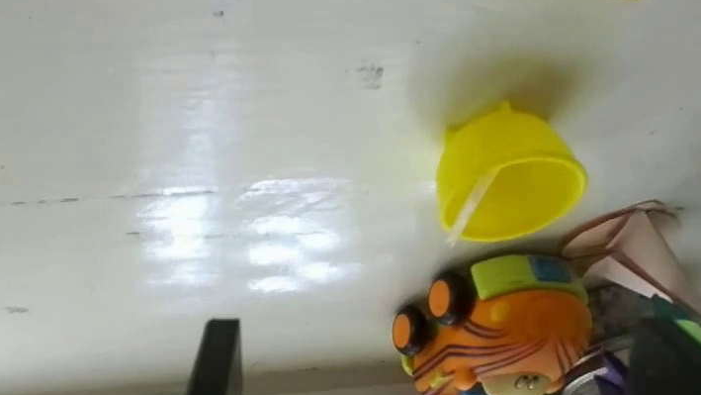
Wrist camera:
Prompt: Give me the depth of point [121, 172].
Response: 29.3 cm

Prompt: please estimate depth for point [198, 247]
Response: 35.4 cm

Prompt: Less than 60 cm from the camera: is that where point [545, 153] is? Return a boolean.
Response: true

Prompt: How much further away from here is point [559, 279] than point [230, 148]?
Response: 10.7 cm

